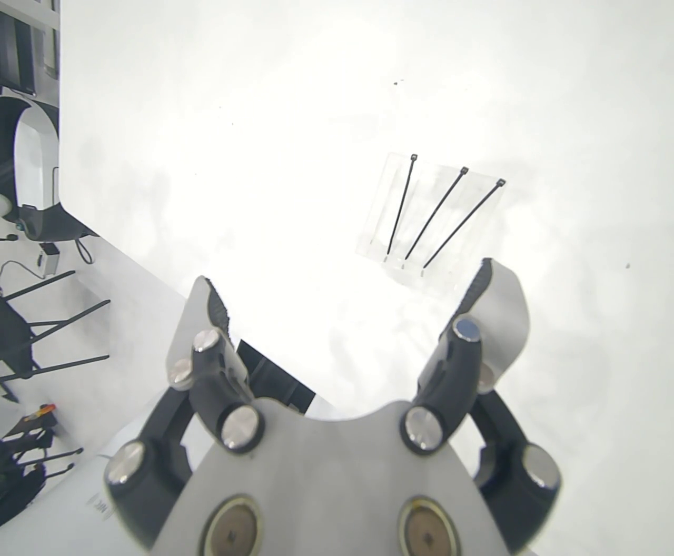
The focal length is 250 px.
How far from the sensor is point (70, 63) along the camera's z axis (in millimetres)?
369

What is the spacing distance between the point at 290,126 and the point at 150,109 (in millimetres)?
234

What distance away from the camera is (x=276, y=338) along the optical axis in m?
0.322

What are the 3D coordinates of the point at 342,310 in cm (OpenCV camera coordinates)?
(0.2, 5.2, 28.1)

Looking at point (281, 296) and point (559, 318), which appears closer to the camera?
point (559, 318)

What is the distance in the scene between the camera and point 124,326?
1784 millimetres

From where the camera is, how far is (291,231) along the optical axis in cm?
28.6

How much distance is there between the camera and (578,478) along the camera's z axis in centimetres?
22.5

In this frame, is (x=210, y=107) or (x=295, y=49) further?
(x=210, y=107)

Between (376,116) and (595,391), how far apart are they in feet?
1.051

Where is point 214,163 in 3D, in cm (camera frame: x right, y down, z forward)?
(-16.7, -13.7, 30.9)

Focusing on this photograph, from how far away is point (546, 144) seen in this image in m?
0.190

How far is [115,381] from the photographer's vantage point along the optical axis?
6.674 feet

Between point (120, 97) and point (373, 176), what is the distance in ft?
1.350

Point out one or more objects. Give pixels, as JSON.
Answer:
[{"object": "clear sheet", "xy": [379, 209]}]

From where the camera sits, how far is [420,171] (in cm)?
22.6

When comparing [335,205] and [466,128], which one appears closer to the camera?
[466,128]

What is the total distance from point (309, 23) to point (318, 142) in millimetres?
112
